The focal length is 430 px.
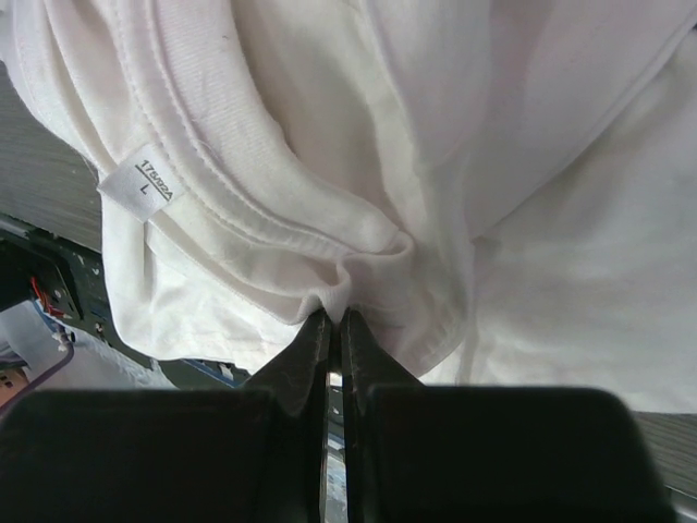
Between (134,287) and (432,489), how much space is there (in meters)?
0.300

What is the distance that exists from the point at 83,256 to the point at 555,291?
36.9 cm

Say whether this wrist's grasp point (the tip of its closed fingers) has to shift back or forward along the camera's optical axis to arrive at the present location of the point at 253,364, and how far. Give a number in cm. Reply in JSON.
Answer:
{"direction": "forward", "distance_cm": 12.1}

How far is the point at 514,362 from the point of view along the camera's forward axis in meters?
0.159

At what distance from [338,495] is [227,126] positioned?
0.829 ft

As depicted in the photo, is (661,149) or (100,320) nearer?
(661,149)

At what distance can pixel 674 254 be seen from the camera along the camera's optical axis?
4.85 inches

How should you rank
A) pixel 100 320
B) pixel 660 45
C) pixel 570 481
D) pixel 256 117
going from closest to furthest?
pixel 570 481 → pixel 660 45 → pixel 256 117 → pixel 100 320

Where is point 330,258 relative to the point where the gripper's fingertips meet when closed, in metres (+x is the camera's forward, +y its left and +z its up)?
(0.005, 0.002, 0.021)

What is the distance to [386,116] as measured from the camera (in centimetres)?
14.7

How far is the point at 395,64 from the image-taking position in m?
0.121

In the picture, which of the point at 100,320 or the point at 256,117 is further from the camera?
the point at 100,320

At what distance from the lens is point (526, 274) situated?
0.488ft

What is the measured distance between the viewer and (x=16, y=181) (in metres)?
0.375

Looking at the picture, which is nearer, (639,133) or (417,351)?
(639,133)

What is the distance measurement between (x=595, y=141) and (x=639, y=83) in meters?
0.017

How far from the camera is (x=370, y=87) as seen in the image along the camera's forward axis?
0.477 ft

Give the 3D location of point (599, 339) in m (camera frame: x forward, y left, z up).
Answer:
(0.141, -0.085, -0.024)

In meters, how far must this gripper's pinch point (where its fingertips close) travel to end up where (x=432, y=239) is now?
0.044

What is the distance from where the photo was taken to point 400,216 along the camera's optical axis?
6.20 inches

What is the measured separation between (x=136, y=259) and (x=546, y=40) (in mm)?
255

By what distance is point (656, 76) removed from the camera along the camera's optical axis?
109 millimetres

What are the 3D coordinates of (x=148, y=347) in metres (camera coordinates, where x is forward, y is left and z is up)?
(0.317, 0.145, -0.060)

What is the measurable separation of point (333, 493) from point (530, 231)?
0.766 feet

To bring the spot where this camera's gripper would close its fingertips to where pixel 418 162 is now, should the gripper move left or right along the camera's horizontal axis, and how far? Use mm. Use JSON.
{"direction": "right", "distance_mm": 27}

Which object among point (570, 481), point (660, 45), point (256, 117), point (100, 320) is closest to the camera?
point (570, 481)

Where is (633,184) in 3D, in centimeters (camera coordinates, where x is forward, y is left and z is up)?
(11.9, -8.2, 2.3)
